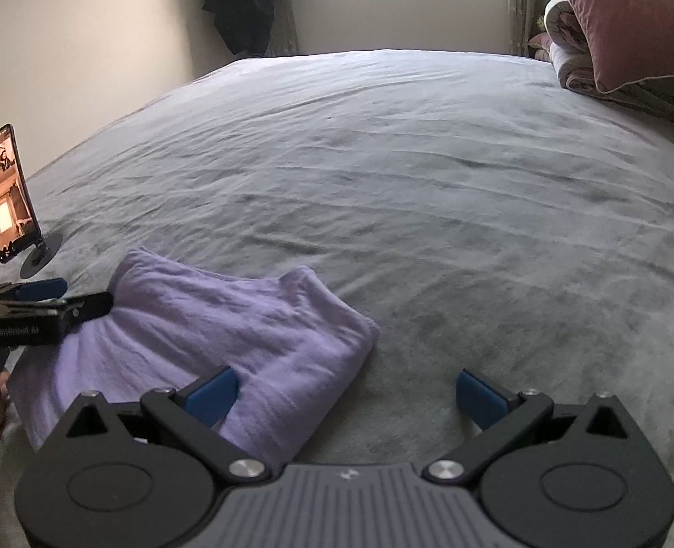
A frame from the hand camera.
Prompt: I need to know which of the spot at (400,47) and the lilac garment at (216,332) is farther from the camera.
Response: spot at (400,47)

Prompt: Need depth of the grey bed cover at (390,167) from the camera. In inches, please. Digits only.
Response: 12.2

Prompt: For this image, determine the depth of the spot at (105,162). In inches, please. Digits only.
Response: 21.7

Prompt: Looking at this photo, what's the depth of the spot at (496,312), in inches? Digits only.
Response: 6.5

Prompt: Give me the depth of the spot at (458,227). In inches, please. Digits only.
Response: 8.9

